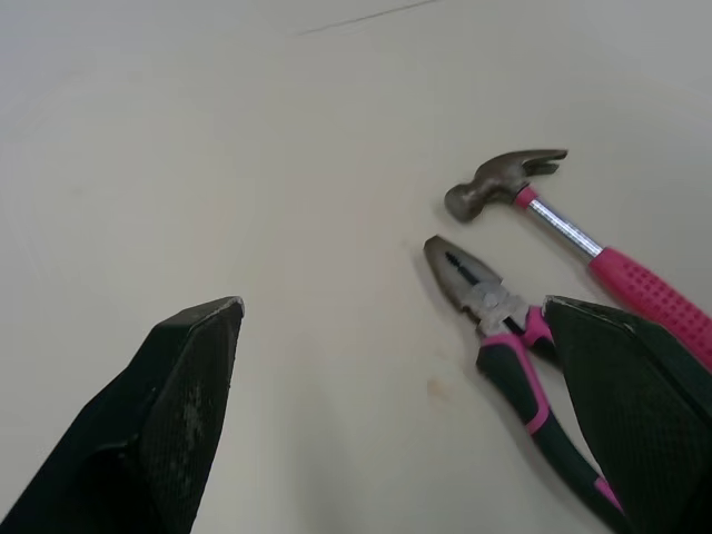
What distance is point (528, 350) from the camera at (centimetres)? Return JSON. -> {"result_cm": 21.0}
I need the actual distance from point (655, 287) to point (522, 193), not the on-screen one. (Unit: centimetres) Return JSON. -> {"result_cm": 8.1}
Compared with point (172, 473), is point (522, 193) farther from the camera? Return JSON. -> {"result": true}
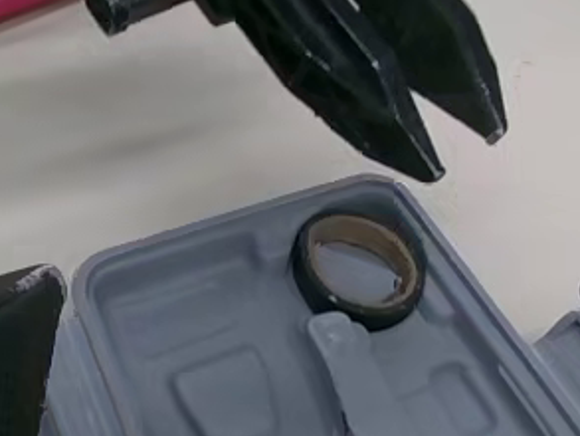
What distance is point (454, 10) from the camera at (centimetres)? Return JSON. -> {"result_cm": 19.4}
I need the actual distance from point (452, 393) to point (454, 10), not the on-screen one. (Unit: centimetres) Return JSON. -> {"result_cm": 11.2}
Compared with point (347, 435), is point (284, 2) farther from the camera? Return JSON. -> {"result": false}
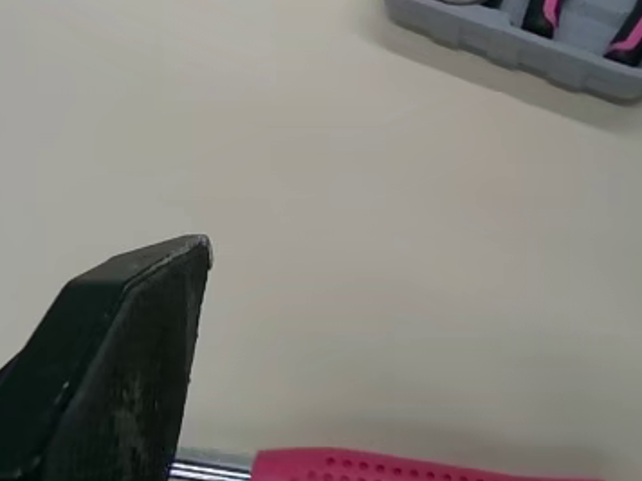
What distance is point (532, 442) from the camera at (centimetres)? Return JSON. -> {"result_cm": 21.4}
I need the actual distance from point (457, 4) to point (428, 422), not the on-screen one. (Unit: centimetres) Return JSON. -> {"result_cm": 15.7}
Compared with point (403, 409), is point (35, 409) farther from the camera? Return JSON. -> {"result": false}
